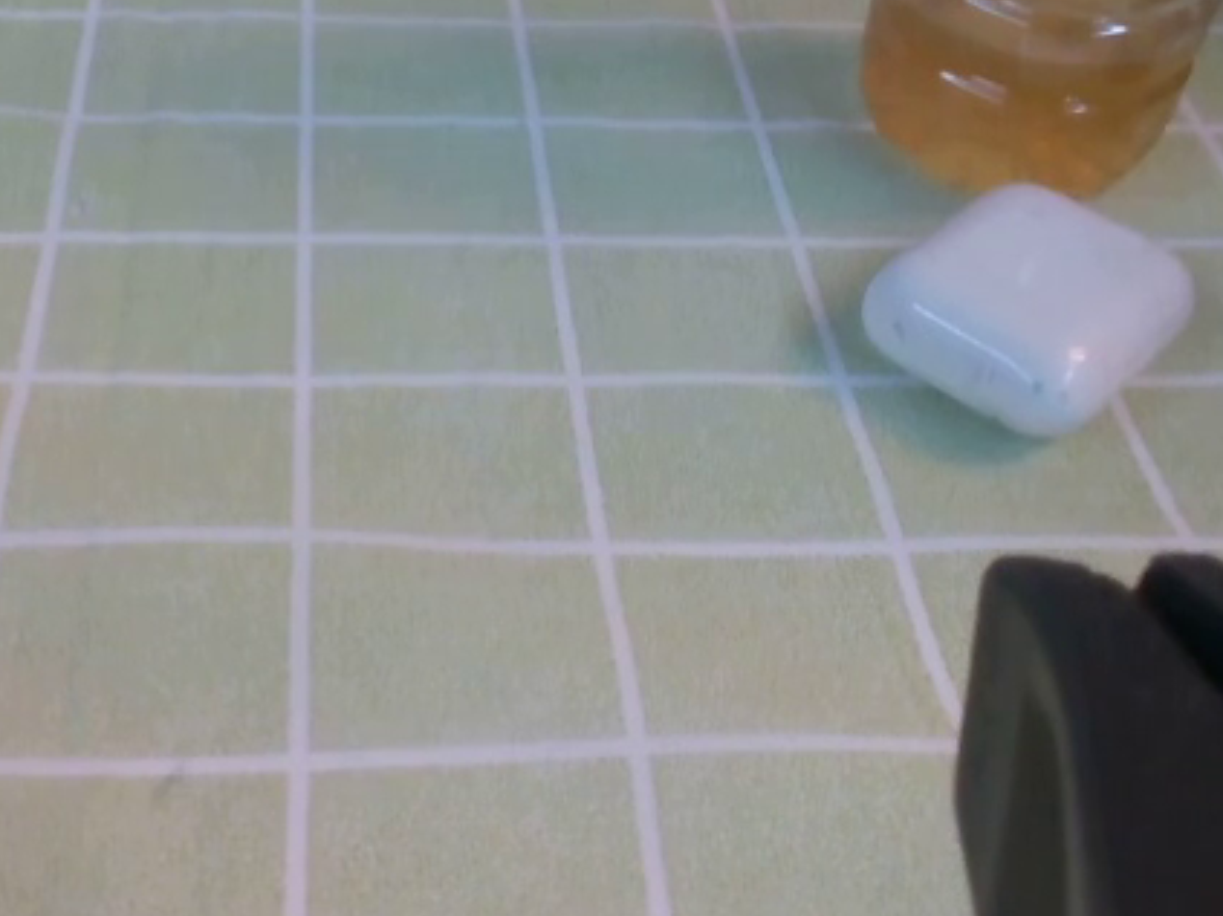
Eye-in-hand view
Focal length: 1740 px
how wide the white case near (1030,304) is in cm?
4.1cm

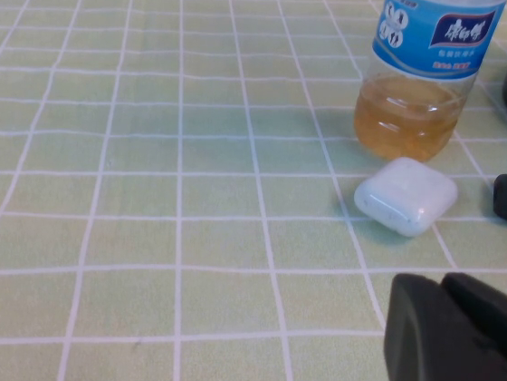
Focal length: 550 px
how wide the earbud case near (405,196) is in cm?
4.1cm

